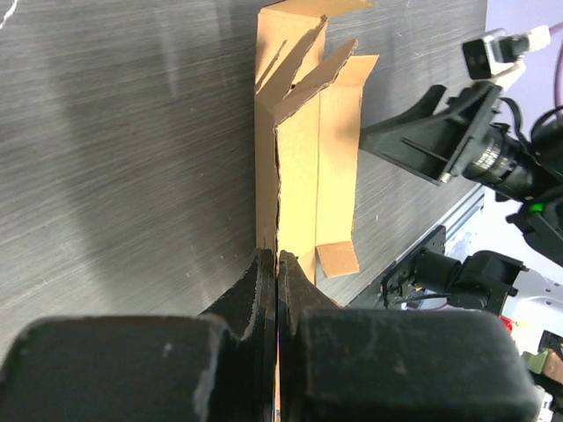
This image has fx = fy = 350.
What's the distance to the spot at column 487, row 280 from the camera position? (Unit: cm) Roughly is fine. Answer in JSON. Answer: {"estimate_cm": 48}
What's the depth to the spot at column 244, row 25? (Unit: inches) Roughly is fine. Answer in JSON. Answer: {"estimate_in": 11}
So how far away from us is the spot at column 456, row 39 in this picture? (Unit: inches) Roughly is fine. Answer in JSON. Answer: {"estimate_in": 21}
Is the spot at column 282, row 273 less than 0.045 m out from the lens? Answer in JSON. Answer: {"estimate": false}
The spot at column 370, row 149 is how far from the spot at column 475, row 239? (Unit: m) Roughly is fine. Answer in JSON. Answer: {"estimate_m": 0.59}
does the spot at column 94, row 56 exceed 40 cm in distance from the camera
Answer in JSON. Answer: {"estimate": false}
